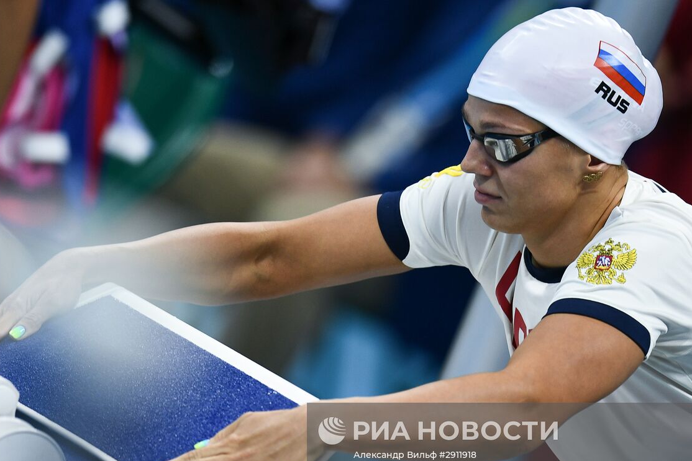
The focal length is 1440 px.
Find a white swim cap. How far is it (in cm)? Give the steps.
Location: (574, 79)
Edges: (491, 46), (658, 112)
Apparent size = sqrt((658 - 491)^2 + (112 - 46)^2) = 180 px
Actual size: about 20.0 cm
Distance from the camera = focal length * actual size / apparent size = 1440 * 20.0 / 180 = 160.0 cm
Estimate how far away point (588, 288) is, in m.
1.554
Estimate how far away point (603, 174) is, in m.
1.652
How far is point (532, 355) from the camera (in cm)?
150.4
